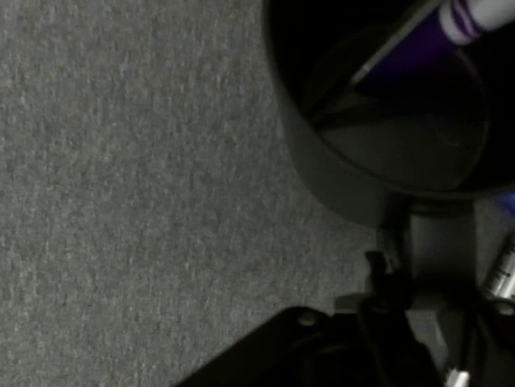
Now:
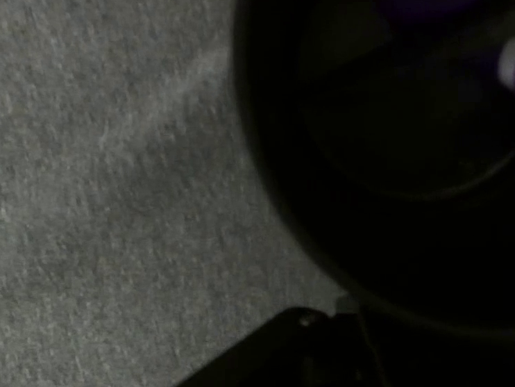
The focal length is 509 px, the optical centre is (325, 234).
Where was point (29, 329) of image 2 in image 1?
[14, 208]
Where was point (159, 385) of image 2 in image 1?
[108, 278]
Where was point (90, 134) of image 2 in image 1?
[111, 58]
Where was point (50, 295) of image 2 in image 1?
[39, 178]
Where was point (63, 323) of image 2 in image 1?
[43, 204]
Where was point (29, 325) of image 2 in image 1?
[15, 204]
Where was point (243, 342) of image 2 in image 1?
on the gripper
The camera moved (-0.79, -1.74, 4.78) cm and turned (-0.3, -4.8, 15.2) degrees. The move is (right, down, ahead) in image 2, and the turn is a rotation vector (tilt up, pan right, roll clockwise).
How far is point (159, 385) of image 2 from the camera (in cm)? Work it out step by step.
Same point in image 1: (108, 278)
Lens distortion: small
Without the rotation = (108, 278) rotated by (0.3, 4.8, -15.2) degrees = (174, 322)
Disparity in y = 322 - 385 = -63 px
Pixels from centre = 322 - 234 = 88 px
Depth = (focal length * move down - pixels from centre * move ahead) / disparity = (509 * (-1.74) - 88 * 4.78) / (-63) = (-885.66 - 420.64) / (-63) = -1306.3 / (-63) = 20.7 cm
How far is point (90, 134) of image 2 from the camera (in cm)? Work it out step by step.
Same point in image 1: (111, 58)
Lens distortion: small
Without the rotation = (111, 58) rotated by (0.3, 4.8, -15.2) degrees = (122, 116)
Disparity in x = 122 - 90 = 32 px
Pixels from centre = 122 - 325 = -203 px
Depth = (focal length * move right - pixels from centre * move ahead) / disparity = (509 * (-0.79) - (-203) * 4.78) / 32 = (-402.11 - (-970.34)) / 32 = 568.23 / 32 = 17.8 cm
